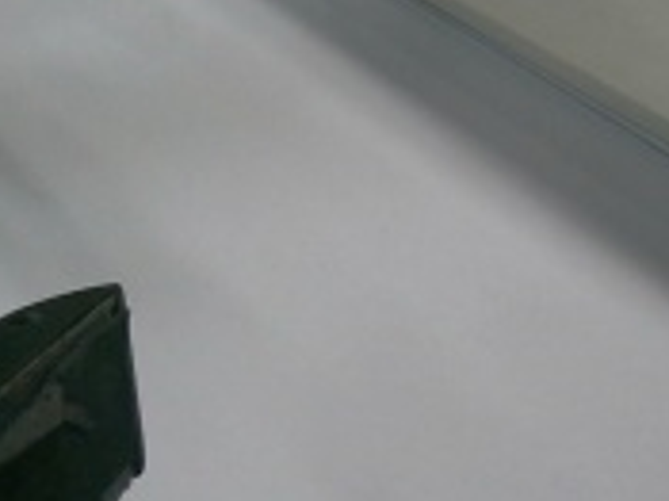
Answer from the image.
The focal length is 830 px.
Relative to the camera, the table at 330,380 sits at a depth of 9.4in.
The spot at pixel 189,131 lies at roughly 12.6in from the camera.
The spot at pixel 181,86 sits 13.3in from the camera.
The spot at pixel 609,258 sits 9.8in from the camera.
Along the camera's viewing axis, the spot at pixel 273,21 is 14.2in out.
